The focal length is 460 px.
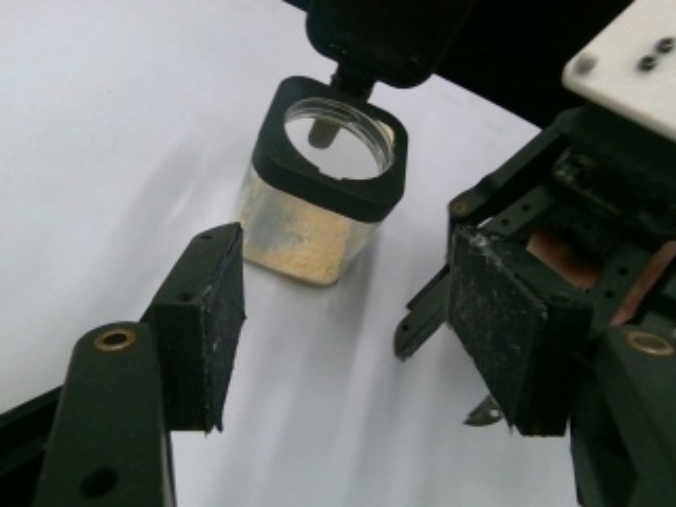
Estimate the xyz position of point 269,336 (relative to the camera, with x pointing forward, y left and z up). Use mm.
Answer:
(243, 37, -45)

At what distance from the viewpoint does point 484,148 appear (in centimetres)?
42.5

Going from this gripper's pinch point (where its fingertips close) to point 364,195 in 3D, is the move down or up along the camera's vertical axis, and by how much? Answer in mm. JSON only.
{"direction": "up", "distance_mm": 33}

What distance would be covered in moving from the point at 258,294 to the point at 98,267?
3.35 inches

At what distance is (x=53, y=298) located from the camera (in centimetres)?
20.8

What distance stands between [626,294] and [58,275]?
0.245 m

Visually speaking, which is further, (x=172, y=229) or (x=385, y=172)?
(x=172, y=229)

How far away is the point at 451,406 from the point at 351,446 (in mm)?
68

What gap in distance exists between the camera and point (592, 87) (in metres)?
0.149

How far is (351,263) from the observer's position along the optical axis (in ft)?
0.954

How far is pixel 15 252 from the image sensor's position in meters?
0.212

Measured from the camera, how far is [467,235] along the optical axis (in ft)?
0.321

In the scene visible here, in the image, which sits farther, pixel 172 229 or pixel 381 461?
pixel 172 229

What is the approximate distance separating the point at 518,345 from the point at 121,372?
62mm

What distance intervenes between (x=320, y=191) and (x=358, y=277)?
94 mm

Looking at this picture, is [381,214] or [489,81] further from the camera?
[489,81]

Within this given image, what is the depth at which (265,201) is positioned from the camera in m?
0.222

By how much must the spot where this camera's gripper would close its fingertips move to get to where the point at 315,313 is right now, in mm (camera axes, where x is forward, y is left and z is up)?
(150, 14, -28)

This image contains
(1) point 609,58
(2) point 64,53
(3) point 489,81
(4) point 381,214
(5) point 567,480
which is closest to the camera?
(1) point 609,58

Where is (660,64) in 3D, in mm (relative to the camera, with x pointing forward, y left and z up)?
(143, -95, 56)

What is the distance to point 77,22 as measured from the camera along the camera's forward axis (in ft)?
1.033

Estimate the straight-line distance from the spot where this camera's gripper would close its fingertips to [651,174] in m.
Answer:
0.119

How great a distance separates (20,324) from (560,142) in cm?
25.0

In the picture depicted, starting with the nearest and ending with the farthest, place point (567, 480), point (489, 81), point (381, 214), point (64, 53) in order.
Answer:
1. point (381, 214)
2. point (567, 480)
3. point (64, 53)
4. point (489, 81)

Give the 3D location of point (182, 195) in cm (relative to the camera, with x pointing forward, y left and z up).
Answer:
(27.0, 9.4, 3.5)

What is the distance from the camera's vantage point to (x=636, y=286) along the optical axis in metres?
0.185

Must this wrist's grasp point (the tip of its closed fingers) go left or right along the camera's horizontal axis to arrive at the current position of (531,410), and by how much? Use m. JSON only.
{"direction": "right", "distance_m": 0.030}
